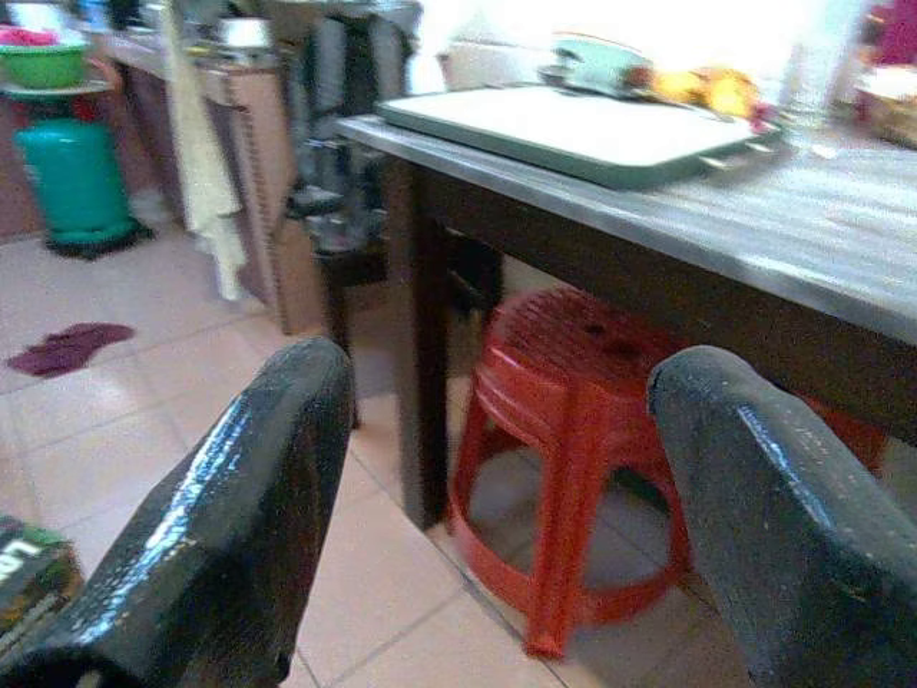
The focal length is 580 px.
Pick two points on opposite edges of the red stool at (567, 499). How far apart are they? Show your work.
Physical size ≈ 44.8 cm
Edge pixels: (556, 290), (574, 622)
Size in pixels = √((574 − 556)² + (622 − 290)²) = 332 px
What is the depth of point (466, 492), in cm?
93.1
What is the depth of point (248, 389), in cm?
7.8
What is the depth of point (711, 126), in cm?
54.5
